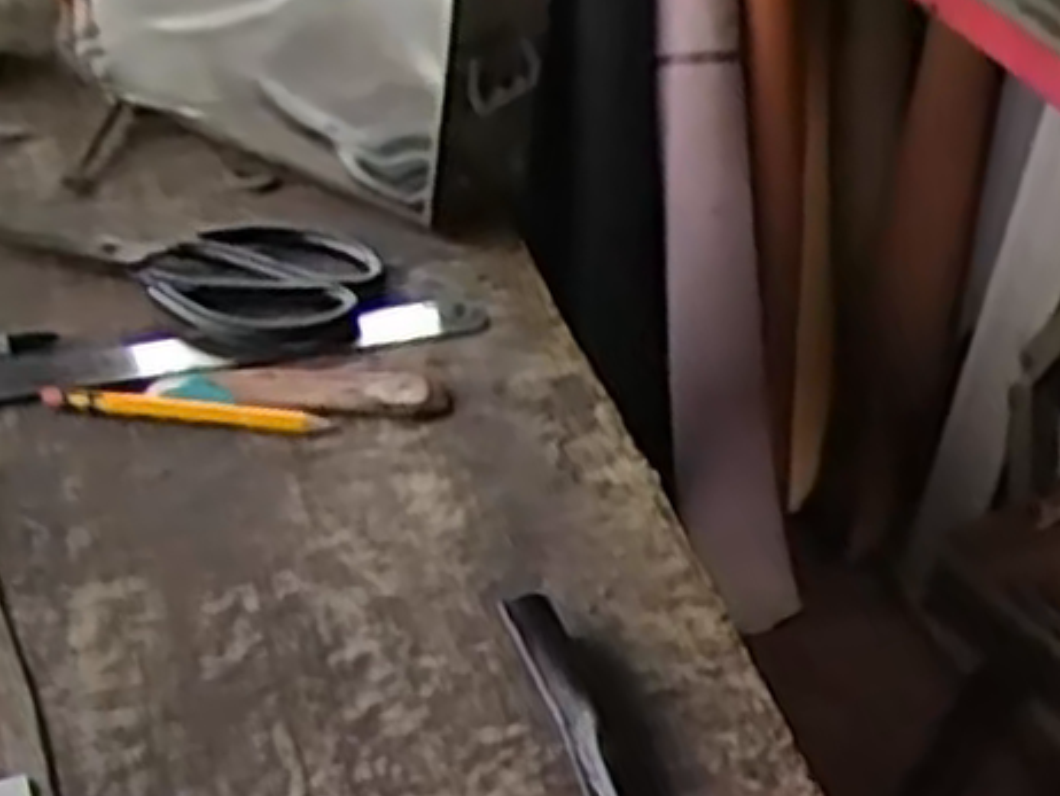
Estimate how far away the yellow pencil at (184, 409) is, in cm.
66.5
